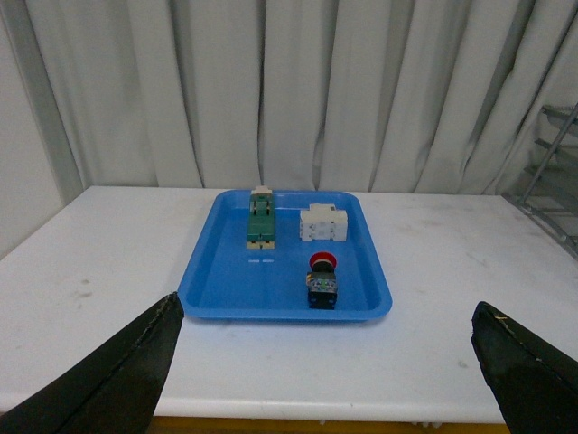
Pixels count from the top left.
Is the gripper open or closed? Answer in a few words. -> The gripper is open.
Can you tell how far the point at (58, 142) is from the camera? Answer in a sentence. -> The depth of the point at (58, 142) is 66.9 cm.
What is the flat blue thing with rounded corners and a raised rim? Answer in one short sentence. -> It is a shallow tray.
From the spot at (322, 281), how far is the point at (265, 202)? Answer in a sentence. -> The 3D distance between the spot at (322, 281) and the point at (265, 202) comes to 20.1 cm.
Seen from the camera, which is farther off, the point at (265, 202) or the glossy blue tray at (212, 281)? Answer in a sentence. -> Of the pair the point at (265, 202) and the glossy blue tray at (212, 281), the one farther out is the point at (265, 202).
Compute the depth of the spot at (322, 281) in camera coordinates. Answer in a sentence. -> From the viewpoint of this photo, the spot at (322, 281) is 46.3 cm away.
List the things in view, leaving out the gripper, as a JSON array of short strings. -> ["white table", "blue tray", "green object with pale ends", "white blocky object", "black object with a round red and black top", "pale curtain", "grey rack"]
